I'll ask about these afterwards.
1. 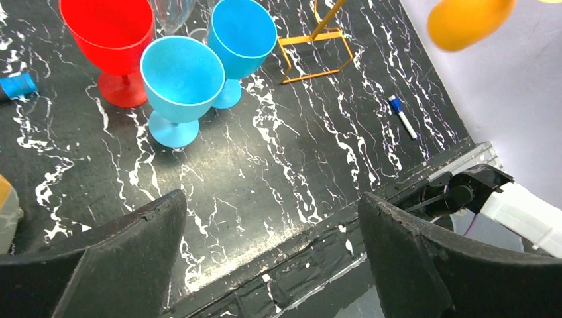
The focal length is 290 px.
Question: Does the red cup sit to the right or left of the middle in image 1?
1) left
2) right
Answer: 1) left

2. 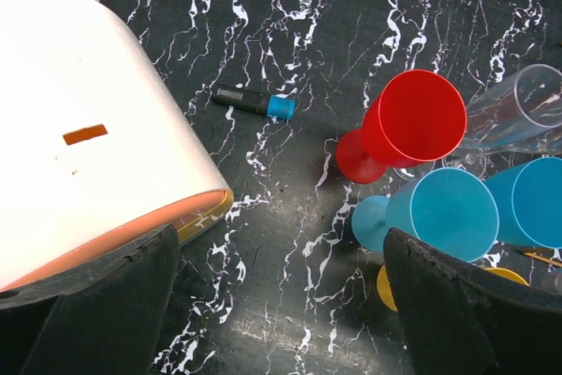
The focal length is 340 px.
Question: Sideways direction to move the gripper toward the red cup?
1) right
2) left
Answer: 1) right

